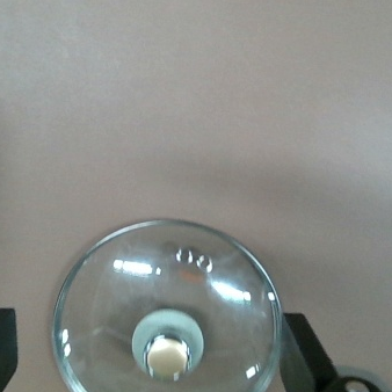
How much reach is still needed along the approach axis to get level with the lid at [209, 278]?
about 11.8 inches
How far do I need to slide sideways to line up with the lid at [209, 278]?
right 1.7 inches
